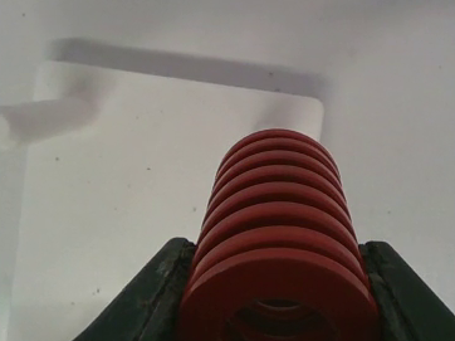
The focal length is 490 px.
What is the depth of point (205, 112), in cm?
20.5
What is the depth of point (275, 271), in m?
0.072
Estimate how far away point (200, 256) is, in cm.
8.3
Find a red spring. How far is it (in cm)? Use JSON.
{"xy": [278, 310], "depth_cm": 8.9}
